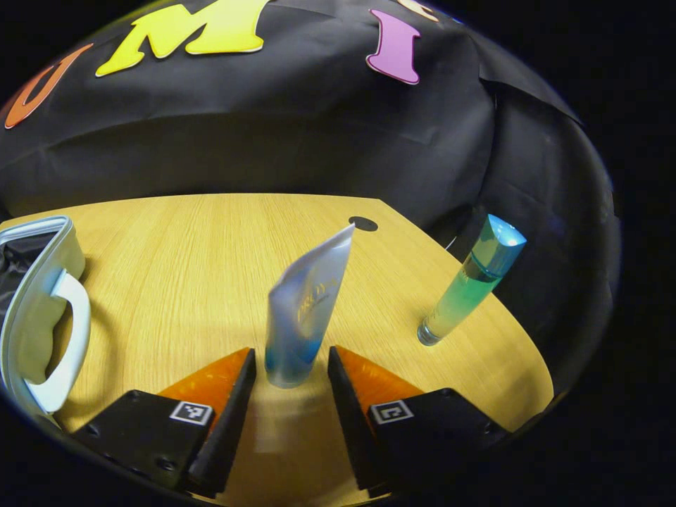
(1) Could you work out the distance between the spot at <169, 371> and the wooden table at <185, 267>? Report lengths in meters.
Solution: 0.127
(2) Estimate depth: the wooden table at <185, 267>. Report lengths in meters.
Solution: 0.193
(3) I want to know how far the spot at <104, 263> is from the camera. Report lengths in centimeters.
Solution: 15.4
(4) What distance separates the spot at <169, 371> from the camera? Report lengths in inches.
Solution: 4.1
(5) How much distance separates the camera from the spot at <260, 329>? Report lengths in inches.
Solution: 6.4
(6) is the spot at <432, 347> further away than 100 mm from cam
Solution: yes
